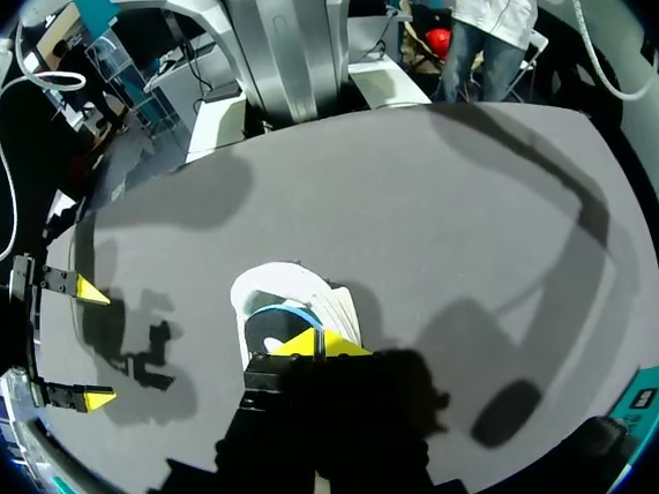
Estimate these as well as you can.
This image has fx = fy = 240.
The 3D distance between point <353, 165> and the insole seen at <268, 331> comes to 0.235 metres.
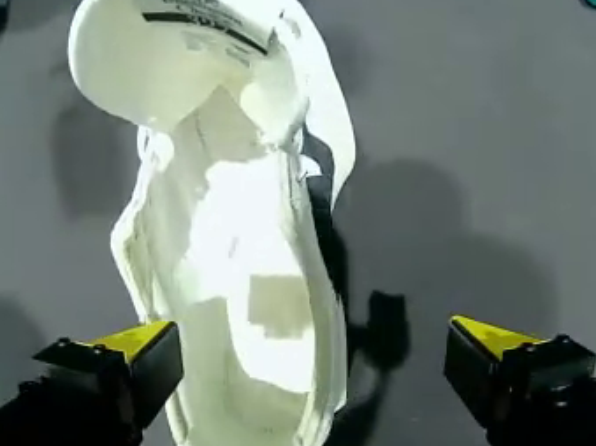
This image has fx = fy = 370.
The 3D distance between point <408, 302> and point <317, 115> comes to 0.131 metres.
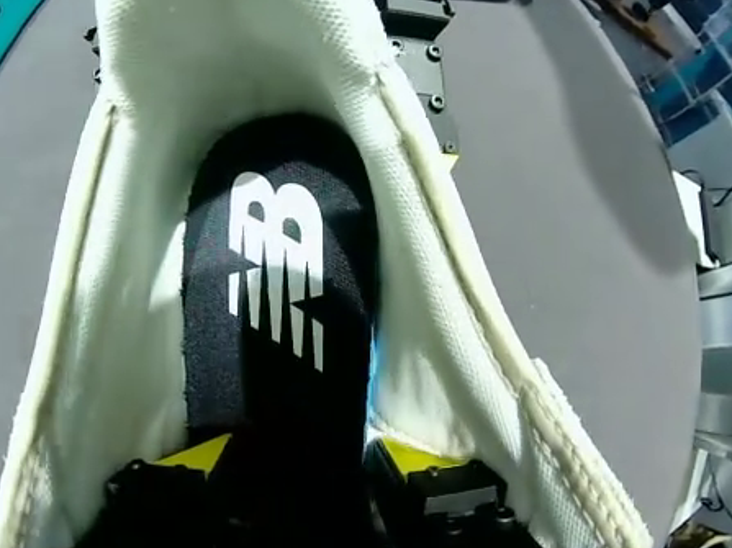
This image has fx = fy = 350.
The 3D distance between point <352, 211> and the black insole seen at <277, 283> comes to 0.030 metres.
